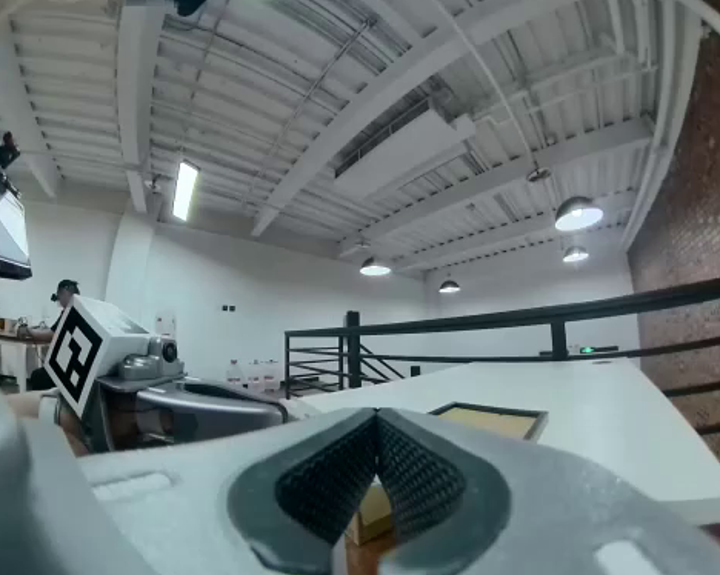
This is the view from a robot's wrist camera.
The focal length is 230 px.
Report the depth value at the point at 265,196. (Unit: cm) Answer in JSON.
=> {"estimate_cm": 333.7}
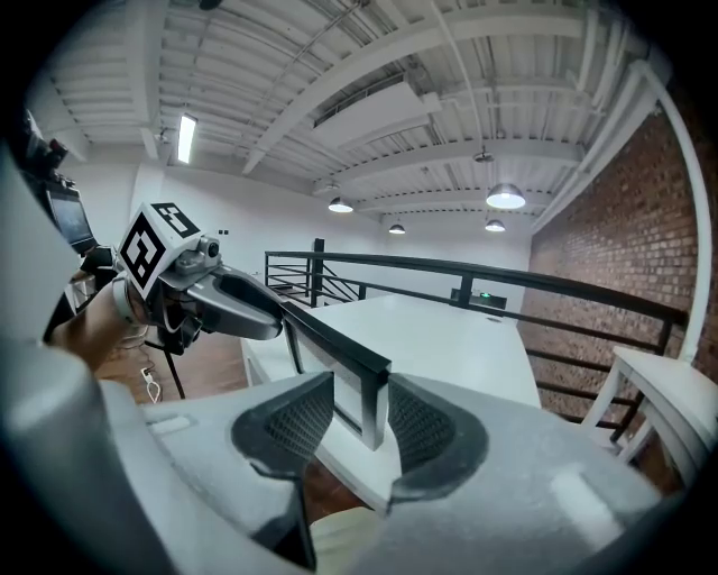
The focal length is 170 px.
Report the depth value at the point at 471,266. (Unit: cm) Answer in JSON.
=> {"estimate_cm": 81.3}
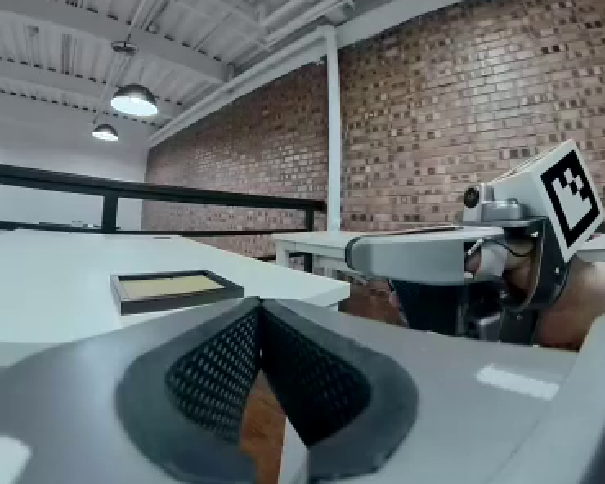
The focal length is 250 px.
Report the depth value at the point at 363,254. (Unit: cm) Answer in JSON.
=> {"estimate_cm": 16.0}
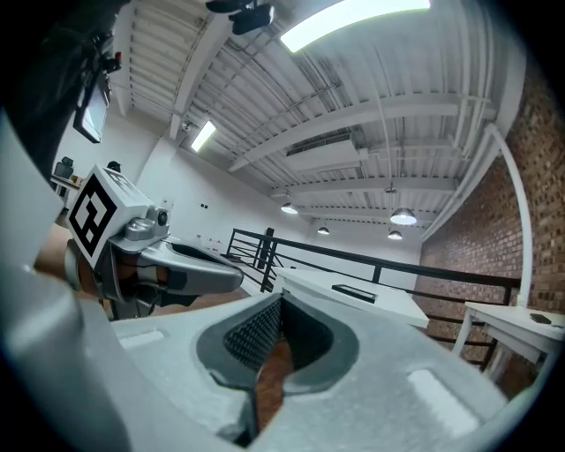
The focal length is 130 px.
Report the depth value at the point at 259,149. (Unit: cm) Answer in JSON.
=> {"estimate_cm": 273.2}
